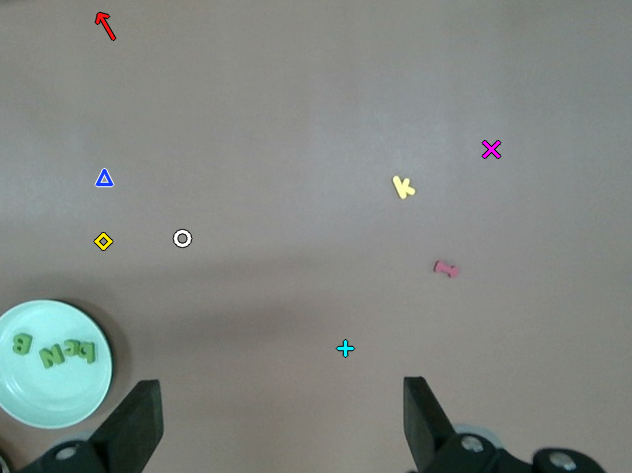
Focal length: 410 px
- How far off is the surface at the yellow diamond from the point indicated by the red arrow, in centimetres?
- around 33.5 cm
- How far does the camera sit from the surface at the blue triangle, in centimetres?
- around 61.1 cm
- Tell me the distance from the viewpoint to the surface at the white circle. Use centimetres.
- around 61.5 cm
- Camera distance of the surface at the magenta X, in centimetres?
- around 59.1 cm
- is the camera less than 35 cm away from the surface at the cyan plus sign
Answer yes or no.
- no
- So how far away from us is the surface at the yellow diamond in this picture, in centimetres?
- around 61.9 cm
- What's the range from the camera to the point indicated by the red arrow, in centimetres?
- around 59.1 cm
